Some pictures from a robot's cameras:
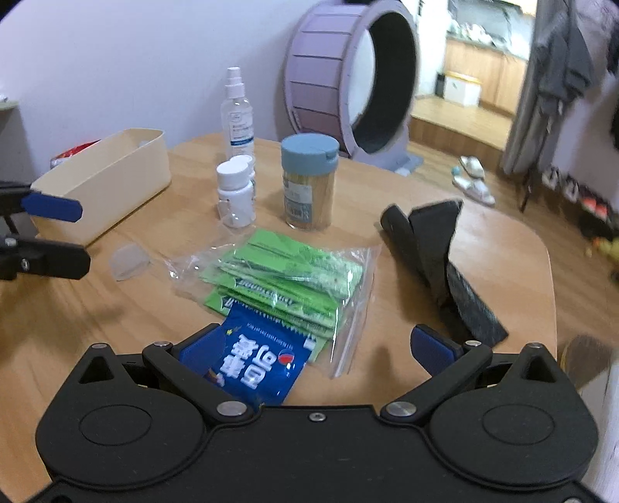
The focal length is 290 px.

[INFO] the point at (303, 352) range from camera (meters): 0.173
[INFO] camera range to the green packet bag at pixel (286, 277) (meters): 0.205
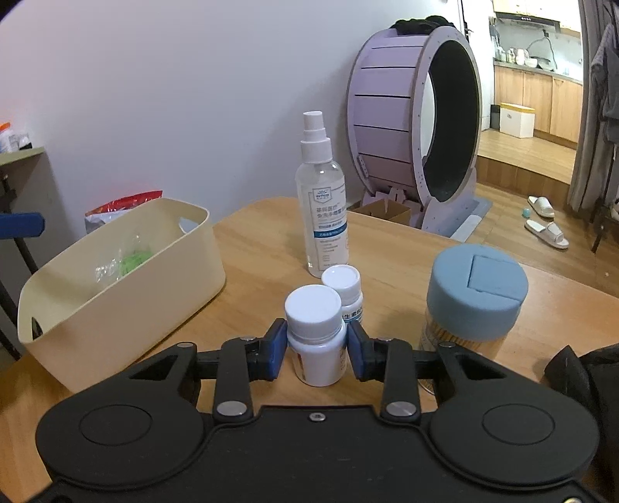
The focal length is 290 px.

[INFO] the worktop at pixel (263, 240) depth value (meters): 0.323
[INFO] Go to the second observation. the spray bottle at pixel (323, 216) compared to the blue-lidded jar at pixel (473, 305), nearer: blue-lidded jar
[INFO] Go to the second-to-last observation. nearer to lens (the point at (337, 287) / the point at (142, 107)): point at (337, 287)
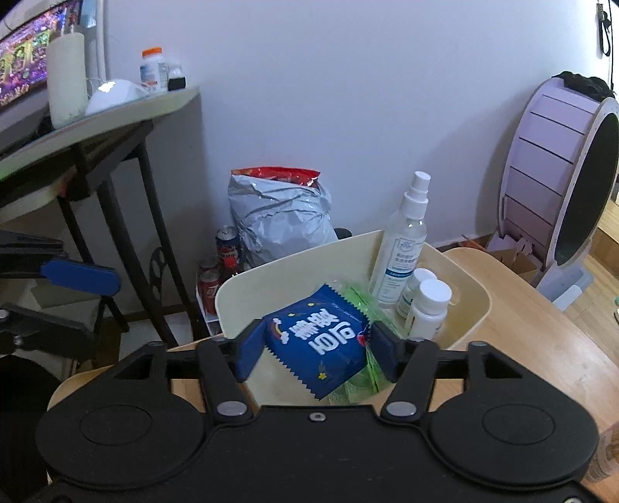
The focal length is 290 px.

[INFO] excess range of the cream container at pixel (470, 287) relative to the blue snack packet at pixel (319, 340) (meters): 0.095
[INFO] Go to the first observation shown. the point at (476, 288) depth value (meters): 0.223
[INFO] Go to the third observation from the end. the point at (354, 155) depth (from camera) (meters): 1.164
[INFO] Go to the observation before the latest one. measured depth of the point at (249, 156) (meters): 0.912
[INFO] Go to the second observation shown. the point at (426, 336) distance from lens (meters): 0.141
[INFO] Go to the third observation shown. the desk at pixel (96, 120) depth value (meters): 0.167
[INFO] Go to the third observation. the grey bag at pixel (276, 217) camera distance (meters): 0.675
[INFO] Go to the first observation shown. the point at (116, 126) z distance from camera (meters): 0.687
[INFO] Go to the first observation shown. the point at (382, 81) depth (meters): 1.460
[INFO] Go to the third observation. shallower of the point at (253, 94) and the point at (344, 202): point at (253, 94)
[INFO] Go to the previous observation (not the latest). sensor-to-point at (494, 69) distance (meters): 2.250
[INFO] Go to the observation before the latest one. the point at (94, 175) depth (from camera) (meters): 0.581
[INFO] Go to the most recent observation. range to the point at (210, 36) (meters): 0.482
